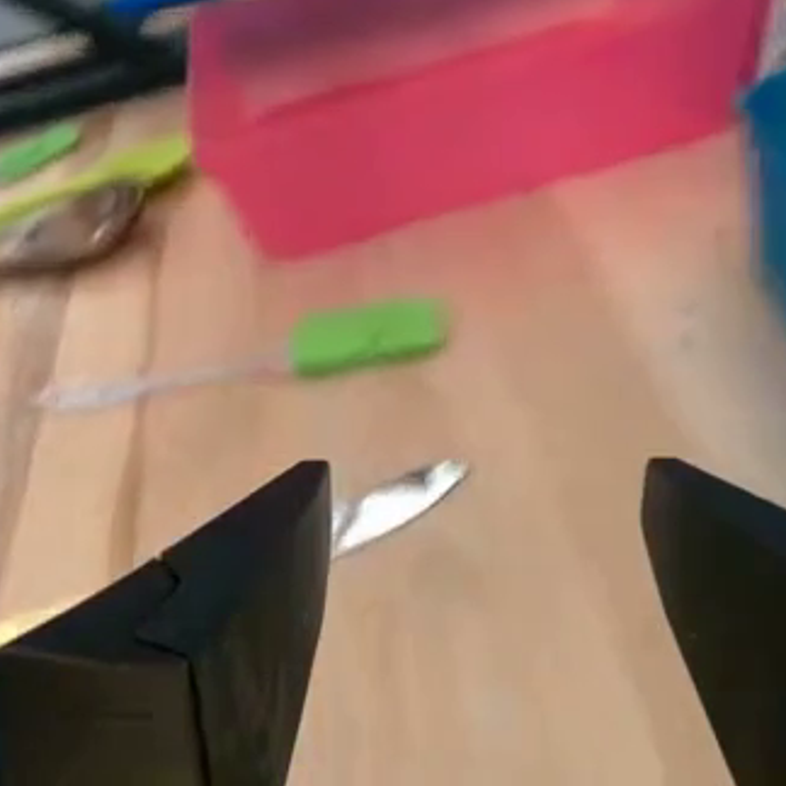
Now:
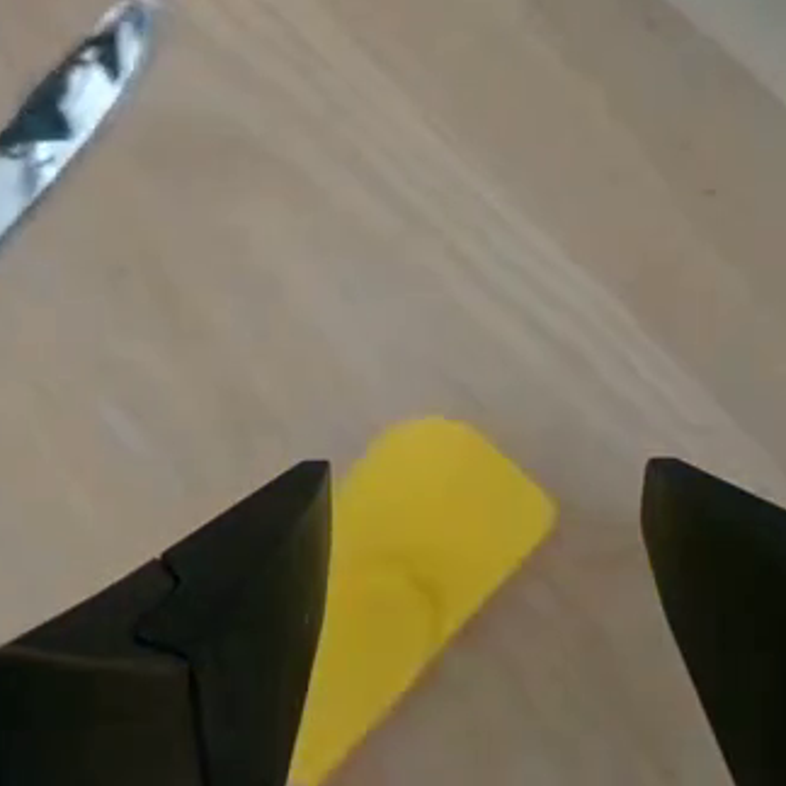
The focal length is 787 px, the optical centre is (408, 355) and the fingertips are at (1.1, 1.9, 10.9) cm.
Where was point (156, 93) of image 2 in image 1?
[441, 522]
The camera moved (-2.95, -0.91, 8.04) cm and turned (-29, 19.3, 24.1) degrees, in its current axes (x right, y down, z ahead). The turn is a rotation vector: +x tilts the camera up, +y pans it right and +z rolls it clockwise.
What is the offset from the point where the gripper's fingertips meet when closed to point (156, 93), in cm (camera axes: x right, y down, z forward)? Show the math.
Same point in image 1: (441, 522)
Lens distortion: small
Without the rotation = (441, 522) rotated by (29, -19.3, -24.1) degrees = (151, 151)
Disparity in y = 151 - 93 = 58 px
Pixels from centre = 151 - 355 = -204 px
Depth = (focal length * move down - pixels from centre * move ahead) / disparity = (787 * (-0.91) - (-204) * 8.04) / 58 = (-716.17 - (-1640.16)) / 58 = 923.99 / 58 = 15.9 cm
Right of the camera = (x - centre x) * depth / focal length = (156 - 408) * 15.9 / 787 = -5.1 cm
Down from the camera = (y - centre y) * depth / focal length = (93 - 355) * 15.9 / 787 = -5.3 cm
From the fingertips = (right, down, depth) - fingertips = (-5.1, -5.3, 15.9) - (1.1, 1.9, 10.9) = (-6.2, -7.2, 5.0) cm
If I closed now, would that point be between the fingertips? no
